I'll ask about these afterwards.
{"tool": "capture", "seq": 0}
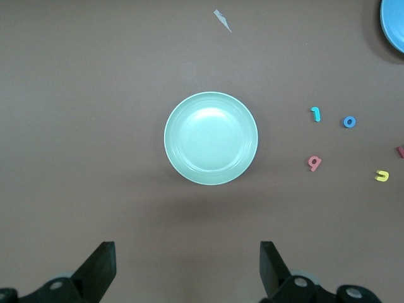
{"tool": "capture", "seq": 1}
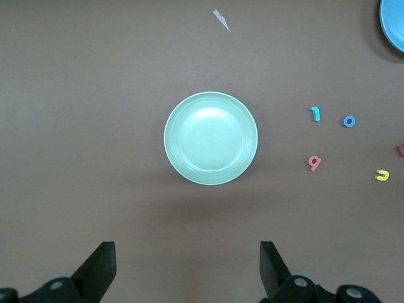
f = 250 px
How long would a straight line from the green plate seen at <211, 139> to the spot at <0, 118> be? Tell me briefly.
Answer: The distance is about 0.469 m.
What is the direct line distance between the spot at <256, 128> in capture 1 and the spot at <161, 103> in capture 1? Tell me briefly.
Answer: Looks like 0.211 m.
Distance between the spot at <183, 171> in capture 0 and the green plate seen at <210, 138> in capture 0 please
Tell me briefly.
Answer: Best guess: 0.093 m.
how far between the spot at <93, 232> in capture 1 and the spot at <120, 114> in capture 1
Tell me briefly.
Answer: Straight line: 0.287 m.
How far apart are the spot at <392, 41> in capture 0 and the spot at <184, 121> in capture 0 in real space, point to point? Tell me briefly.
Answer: They're about 0.446 m apart.
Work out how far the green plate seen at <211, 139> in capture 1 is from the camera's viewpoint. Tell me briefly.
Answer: Around 0.535 m.
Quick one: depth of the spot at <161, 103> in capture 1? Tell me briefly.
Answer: 0.530 m, roughly.
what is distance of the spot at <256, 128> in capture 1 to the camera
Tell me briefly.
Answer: Looks like 0.509 m.
